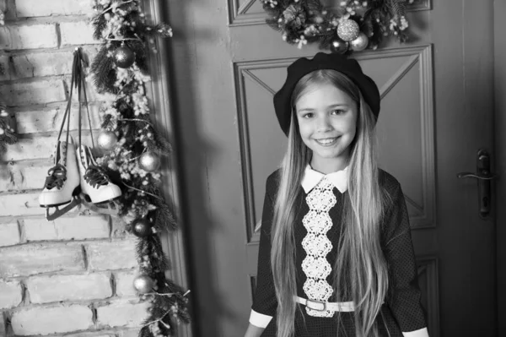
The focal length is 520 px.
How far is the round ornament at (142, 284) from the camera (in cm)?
179.5
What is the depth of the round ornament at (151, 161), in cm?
171.8
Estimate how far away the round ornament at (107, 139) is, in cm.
168.4
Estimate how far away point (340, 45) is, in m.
1.812
